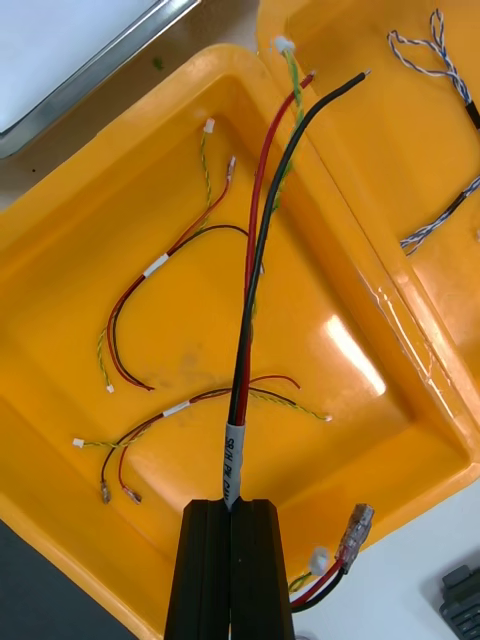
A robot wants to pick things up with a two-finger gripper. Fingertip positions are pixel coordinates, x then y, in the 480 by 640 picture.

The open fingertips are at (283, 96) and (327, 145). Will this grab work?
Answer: Yes

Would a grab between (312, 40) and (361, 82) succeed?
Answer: No

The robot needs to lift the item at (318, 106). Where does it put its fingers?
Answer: [[281, 107], [319, 146]]

